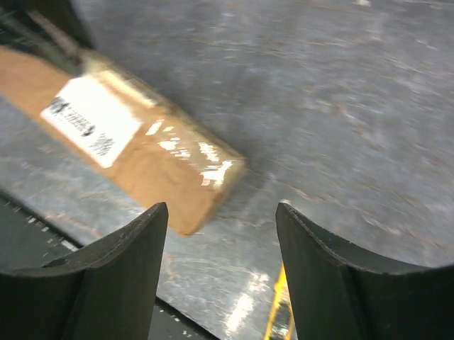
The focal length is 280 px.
**Suppose someone nudged the label at (89,116) farther from the gripper. In the camera's view, would it shift left or right?
(1) left
(2) right**
1

**Suppose the planner flips the frame vertically. Which side, right or left, holds the label at (89,116)?
(1) right
(2) left**
2

